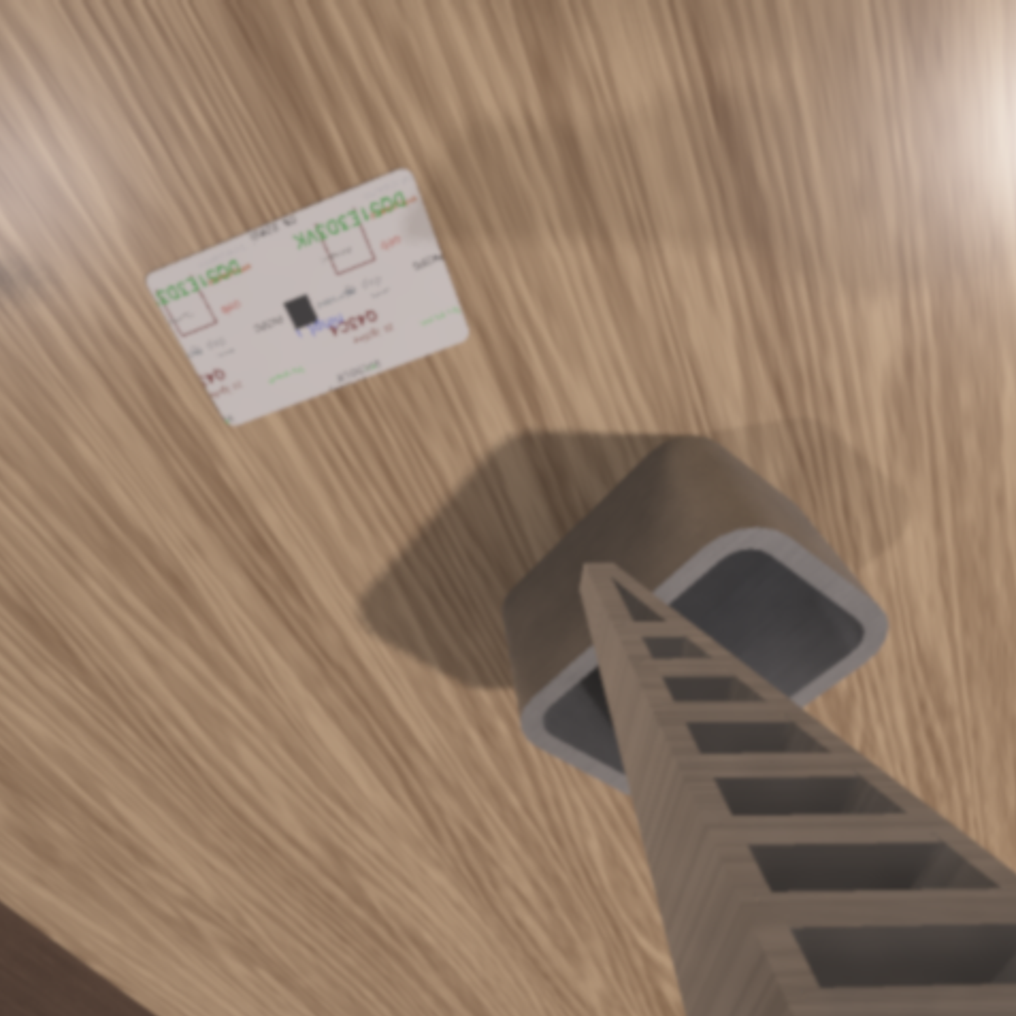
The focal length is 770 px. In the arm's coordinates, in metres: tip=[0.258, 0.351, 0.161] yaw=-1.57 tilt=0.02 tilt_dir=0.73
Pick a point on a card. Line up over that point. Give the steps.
Card: pixel (314, 299)
Going straight down, the gripper lands at: (336, 305)
Gap right in the image ~ -0.006 m
Gap up in the image ~ 0.002 m
Image right, in the arm's axes = (cos(yaw), sin(yaw)) = (cos(-1.57), sin(-1.57)) = (0.001, -1.000)
Image up, in the arm's axes = (-sin(yaw), cos(yaw)) = (1.000, 0.001)
Move = gap right * image right + gap up * image up = -0.006 * (0.001, -1.000) + 0.002 * (1.000, 0.001) = (0.002, 0.006) m
Goal = tip + move = (0.258, 0.351) + (0.002, 0.006) = (0.260, 0.357) m
Distance to move = sqrt(0.002**2 + 0.006**2) = 0.006 m
Lined up before the move (within 0.02 m)? 0.006 < 0.02, so yes
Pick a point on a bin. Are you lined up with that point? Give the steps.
Bin: pixel (731, 603)
Going straight down, the gripper lands at: (336, 305)
Gap right in the image ~ 0.149 m
Gap up in the image ~ -0.109 m
Image right, in the arm's axes = (cos(yaw), sin(yaw)) = (cos(-1.57), sin(-1.57)) = (0.001, -1.000)
Image up, in the arm's axes = (-sin(yaw), cos(yaw)) = (1.000, 0.001)
Move = gap right * image right + gap up * image up = 0.149 * (0.001, -1.000) + (-0.109) * (1.000, 0.001) = (-0.109, -0.149) m
Goal = tip + move = (0.258, 0.351) + (-0.109, -0.149) = (0.149, 0.202) m
Distance to move = sqrt((-0.109)**2 + (-0.149)**2) = 0.185 m
Lined up (within 0.02 m)? 0.185 >= 0.02, so no
